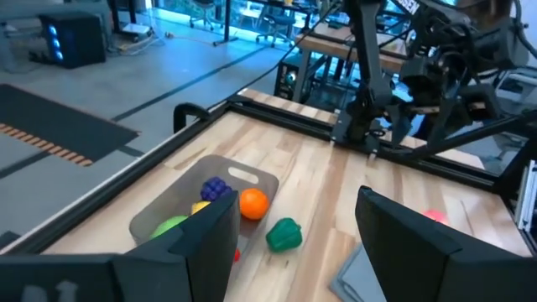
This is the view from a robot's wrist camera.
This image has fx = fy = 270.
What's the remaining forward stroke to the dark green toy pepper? 24.2 centimetres
